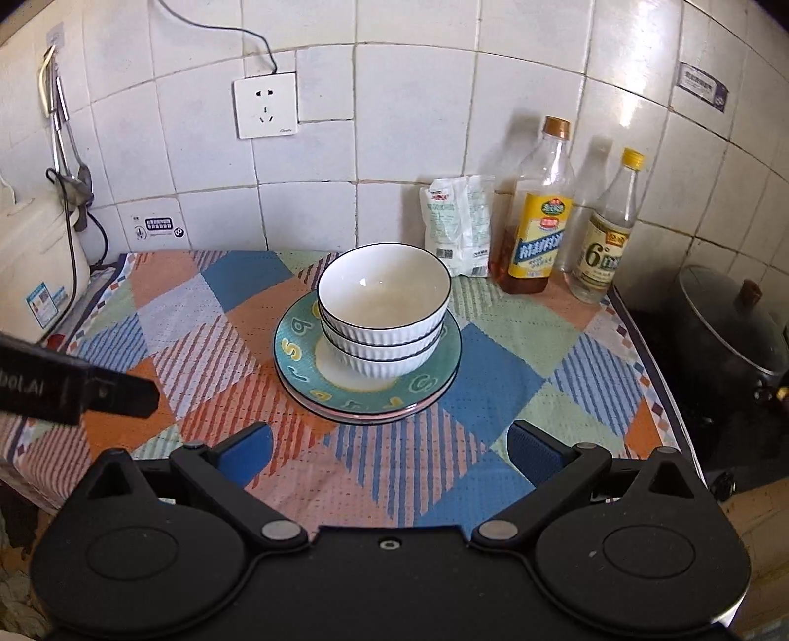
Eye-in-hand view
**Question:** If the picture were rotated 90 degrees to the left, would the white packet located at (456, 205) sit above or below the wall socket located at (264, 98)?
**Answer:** Above.

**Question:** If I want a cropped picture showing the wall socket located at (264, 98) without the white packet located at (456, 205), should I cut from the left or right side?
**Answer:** Right.

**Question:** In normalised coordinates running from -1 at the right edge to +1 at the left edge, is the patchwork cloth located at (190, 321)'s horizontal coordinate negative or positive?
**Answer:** Positive.

